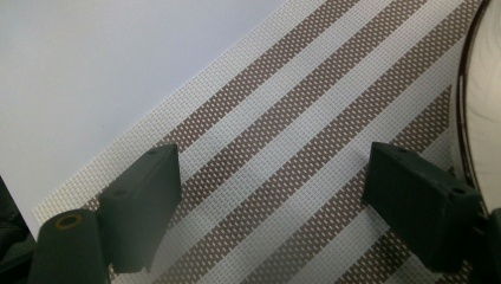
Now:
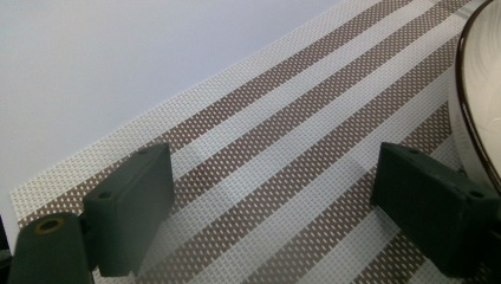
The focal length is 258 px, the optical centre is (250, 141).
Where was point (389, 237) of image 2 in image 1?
[378, 235]
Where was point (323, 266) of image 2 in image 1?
[314, 265]
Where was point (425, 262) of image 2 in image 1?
[411, 257]
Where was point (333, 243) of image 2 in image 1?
[324, 243]
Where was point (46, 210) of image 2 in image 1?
hidden
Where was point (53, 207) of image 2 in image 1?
hidden
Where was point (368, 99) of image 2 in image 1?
[366, 85]
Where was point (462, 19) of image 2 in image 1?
out of view
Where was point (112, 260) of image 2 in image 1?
on the gripper
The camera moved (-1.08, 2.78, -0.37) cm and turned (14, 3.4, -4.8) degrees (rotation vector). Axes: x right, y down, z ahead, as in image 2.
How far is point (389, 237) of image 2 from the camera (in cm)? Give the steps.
In image 1: (378, 235)
Lens distortion: small
Corrected for the turn = (378, 235) rotated by (-14, -3.4, 4.8) degrees = (363, 323)
Parallax in y = 323 − 237 = 86 px
Pixels from centre = 323 − 141 = 182 px
Depth = (focal length × move down − pixels from centre × move ahead) ÷ parallax = (258 × 2.78 − 182 × (-0.37)) ÷ 86 = (717.24 − (-67.34)) ÷ 86 = 784.58 ÷ 86 = 9.1 cm
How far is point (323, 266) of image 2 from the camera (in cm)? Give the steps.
In image 1: (314, 265)
Lens distortion: small
Corrected for the turn = (314, 265) rotated by (-14, -3.4, 4.8) degrees = (292, 358)
Parallax in y = 358 − 266 = 92 px
Pixels from centre = 358 − 141 = 217 px
Depth = (focal length × move down − pixels from centre × move ahead) ÷ parallax = (258 × 2.78 − 217 × (-0.37)) ÷ 92 = (717.24 − (-80.29)) ÷ 92 = 797.53 ÷ 92 = 8.7 cm
